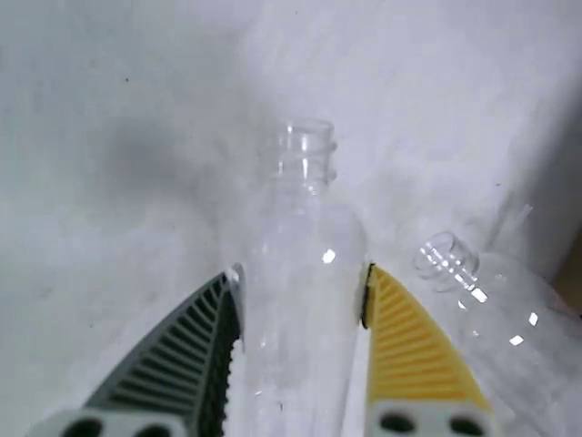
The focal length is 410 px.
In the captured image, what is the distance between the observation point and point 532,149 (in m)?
0.175

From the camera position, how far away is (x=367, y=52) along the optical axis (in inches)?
6.35

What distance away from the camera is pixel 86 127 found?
0.475 feet

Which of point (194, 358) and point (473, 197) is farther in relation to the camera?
point (473, 197)

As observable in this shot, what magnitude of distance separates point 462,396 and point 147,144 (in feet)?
0.412

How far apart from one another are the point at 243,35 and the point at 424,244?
0.108m

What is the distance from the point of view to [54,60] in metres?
0.142

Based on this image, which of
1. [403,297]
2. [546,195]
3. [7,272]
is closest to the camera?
[403,297]

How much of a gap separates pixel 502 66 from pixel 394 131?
0.055 metres

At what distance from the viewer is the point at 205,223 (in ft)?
0.503

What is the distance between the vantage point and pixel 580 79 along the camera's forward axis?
0.178 meters

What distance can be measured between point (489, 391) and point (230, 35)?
0.585ft

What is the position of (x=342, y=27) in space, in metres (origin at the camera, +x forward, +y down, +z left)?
(0.159, -0.074, -0.019)

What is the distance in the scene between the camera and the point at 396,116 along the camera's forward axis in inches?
6.47

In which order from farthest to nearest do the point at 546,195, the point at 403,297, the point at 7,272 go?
the point at 546,195
the point at 7,272
the point at 403,297

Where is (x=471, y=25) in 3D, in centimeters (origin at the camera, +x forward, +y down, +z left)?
(16.8, -8.0, -7.3)

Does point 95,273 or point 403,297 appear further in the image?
point 95,273

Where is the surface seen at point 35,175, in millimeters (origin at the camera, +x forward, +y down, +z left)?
(143, -16, 89)

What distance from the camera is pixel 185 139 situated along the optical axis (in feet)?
0.495

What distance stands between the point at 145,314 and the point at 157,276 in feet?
0.048

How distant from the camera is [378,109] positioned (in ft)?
0.535

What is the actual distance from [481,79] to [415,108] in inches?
1.25
